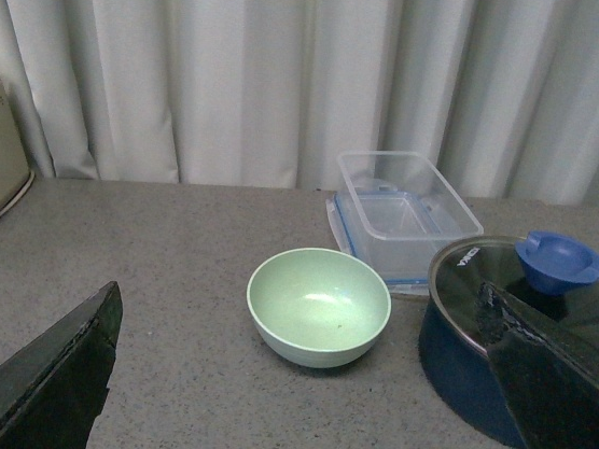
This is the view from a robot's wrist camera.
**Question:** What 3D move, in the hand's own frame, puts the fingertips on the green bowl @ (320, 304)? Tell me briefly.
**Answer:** It's 6.0 centimeters right, 25.4 centimeters down and 25.7 centimeters forward.

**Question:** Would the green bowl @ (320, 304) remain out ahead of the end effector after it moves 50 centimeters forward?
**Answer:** no

